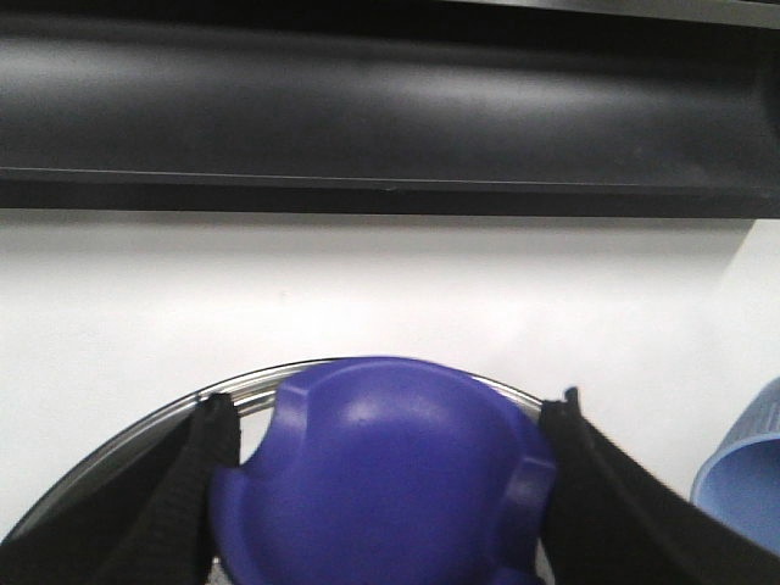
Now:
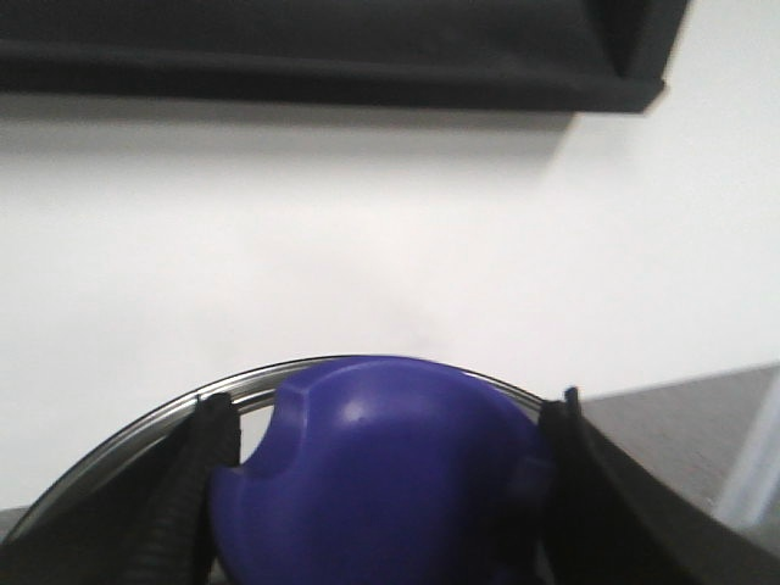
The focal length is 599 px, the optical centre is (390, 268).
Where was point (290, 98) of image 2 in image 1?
[497, 211]
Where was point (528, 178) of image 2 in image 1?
[707, 276]
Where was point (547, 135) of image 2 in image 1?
[730, 237]
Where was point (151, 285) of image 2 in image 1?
hidden
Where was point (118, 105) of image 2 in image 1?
[350, 215]
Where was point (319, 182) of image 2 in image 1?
[506, 277]
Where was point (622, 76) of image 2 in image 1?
out of view
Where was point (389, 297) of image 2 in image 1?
[564, 386]
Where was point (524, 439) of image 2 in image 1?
on the gripper
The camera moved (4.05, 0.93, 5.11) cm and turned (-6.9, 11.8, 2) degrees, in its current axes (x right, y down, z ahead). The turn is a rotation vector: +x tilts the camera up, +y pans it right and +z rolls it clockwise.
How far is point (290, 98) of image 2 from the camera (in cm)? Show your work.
Same point in image 1: (497, 211)
Lens distortion: small
With the camera's turn undone = (497, 211) rotated by (6.9, -11.8, -2) degrees = (370, 137)
Disparity in x = 370 - 290 = 80 px
Pixels from centre = 370 - 390 = -20 px
Depth = (focal length * move right - pixels from centre * move ahead) / disparity = (599 * 4.05 - (-20) * 5.11) / 80 = (2425.95 - (-102.2)) / 80 = 2528.15 / 80 = 31.6 cm
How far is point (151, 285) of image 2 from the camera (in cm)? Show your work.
Same point in image 1: hidden, so can't triangulate
Depth by eye ≈ 39.2 cm
